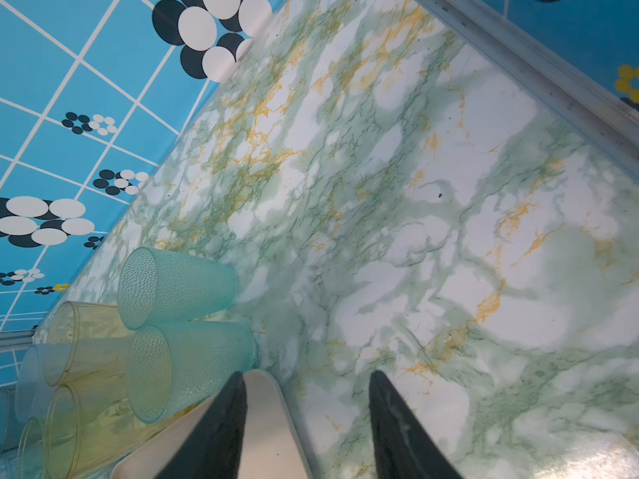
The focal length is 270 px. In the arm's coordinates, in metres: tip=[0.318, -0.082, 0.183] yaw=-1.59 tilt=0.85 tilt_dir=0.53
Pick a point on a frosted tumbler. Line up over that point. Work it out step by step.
Frosted tumbler: at (174, 286)
Going straight down, the gripper lands at: (403, 331)
Gap right in the picture ≈ -0.204 m
Gap up in the picture ≈ 0.039 m
Picture right, in the arm's axes = (cos(yaw), sin(yaw)) = (cos(-1.59), sin(-1.59)) = (-0.019, -1.000)
Picture up, in the arm's axes = (-sin(yaw), cos(yaw)) = (1.000, -0.019)
Move = gap right * picture right + gap up * picture up = -0.204 * (-0.019, -1.000) + 0.039 * (1.000, -0.019) = (0.043, 0.203) m
New position = tip + move = (0.318, -0.082) + (0.043, 0.203) = (0.361, 0.121) m
Distance to move = sqrt(0.043^2 + 0.203^2) = 0.208 m
Lined up to begin with (within 0.02 m)? 0.208 >= 0.02, so no
